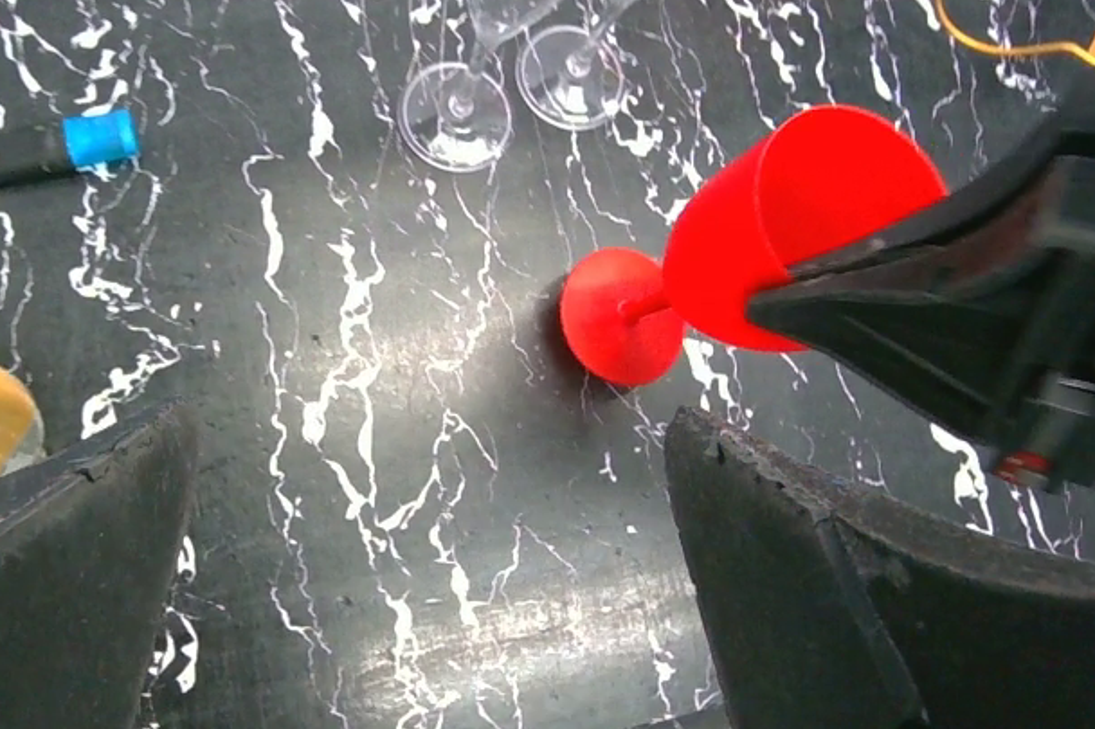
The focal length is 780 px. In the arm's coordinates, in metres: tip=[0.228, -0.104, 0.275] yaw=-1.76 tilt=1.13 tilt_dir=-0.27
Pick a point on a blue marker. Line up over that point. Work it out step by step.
Blue marker: pixel (38, 152)
Spot straight below the gripper: (346, 482)
Error right in the picture ~ -0.162 m
Error up in the picture ~ 0.162 m
Picture right, in the arm's axes = (cos(yaw), sin(yaw)) = (cos(-1.76), sin(-1.76)) = (-0.188, -0.982)
Picture up, in the arm's axes = (-sin(yaw), cos(yaw)) = (0.982, -0.188)
Move = error right * picture right + error up * picture up = -0.162 * (-0.188, -0.982) + 0.162 * (0.982, -0.188) = (0.190, 0.129) m
Goal = tip + move = (0.228, -0.104) + (0.190, 0.129) = (0.418, 0.025) m
Distance to move = sqrt(0.190**2 + 0.129**2) = 0.230 m
Lined up to begin with (within 0.02 m)? 0.230 >= 0.02, so no
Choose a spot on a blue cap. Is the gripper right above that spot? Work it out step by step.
Blue cap: pixel (103, 134)
Spot straight below the gripper: (346, 482)
Error right in the picture ~ -0.131 m
Error up in the picture ~ 0.173 m
Picture right, in the arm's axes = (cos(yaw), sin(yaw)) = (cos(-1.76), sin(-1.76)) = (-0.188, -0.982)
Picture up, in the arm's axes = (-sin(yaw), cos(yaw)) = (0.982, -0.188)
Move = error right * picture right + error up * picture up = -0.131 * (-0.188, -0.982) + 0.173 * (0.982, -0.188) = (0.195, 0.096) m
Goal = tip + move = (0.228, -0.104) + (0.195, 0.096) = (0.423, -0.008) m
Distance to move = sqrt(0.195**2 + 0.096**2) = 0.217 m
Lined up (within 0.02 m)? 0.217 >= 0.02, so no
